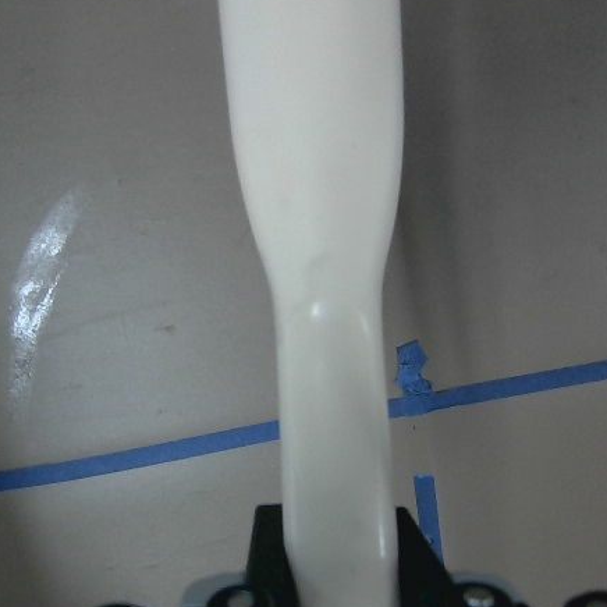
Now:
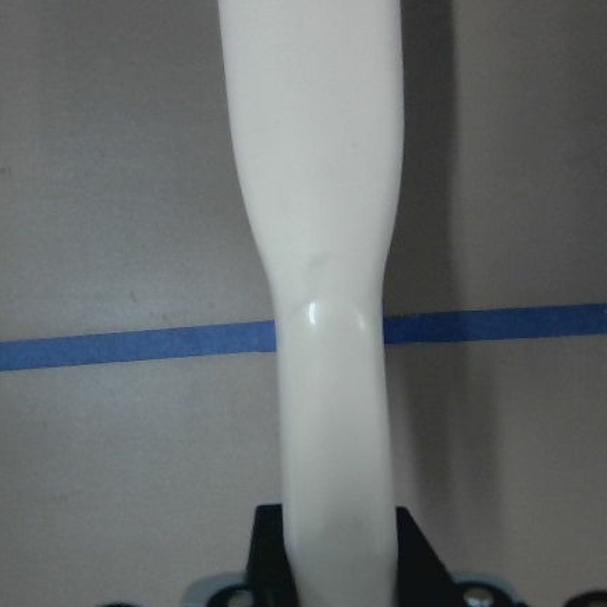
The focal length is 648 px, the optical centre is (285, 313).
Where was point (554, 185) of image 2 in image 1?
[534, 296]
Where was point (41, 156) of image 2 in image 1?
[194, 314]
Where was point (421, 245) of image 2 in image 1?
[453, 343]
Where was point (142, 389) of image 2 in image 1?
[274, 459]
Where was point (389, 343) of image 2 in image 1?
[438, 408]
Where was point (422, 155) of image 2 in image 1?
[449, 286]
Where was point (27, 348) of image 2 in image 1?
[191, 442]
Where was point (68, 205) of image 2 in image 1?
[215, 344]
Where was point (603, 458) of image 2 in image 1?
[582, 464]
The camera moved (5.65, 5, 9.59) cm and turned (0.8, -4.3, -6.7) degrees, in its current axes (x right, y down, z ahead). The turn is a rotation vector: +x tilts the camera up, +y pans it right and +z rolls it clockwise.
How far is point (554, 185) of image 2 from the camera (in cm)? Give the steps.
Match in image 1: (534, 296)
Lens distortion: small
With the camera's turn undone = (534, 296) rotated by (-0.8, 4.3, 6.7) degrees = (591, 338)
Parallax in y = 338 − 185 = 153 px
Pixels from centre = 338 − 313 = 25 px
Depth = (focal length × move down − pixels from centre × move ahead) / parallax = (648 × 5 − 25 × 9.59) / 153 = (3240 − 239.75) / 153 = 3000.25 / 153 = 19.6 cm
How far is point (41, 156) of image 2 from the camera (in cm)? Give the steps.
Match in image 1: (194, 314)
Lens distortion: small
With the camera's turn undone = (194, 314) rotated by (-0.8, 4.3, 6.7) degrees = (243, 315)
Parallax in x = 243 − 41 = 202 px
Pixels from centre = 243 − 285 = -42 px
Depth = (focal length × move right − pixels from centre × move ahead) / parallax = (648 × 5.65 − (-42) × 9.59) / 202 = (3661.2 − (-402.78)) / 202 = 4063.98 / 202 = 20.1 cm
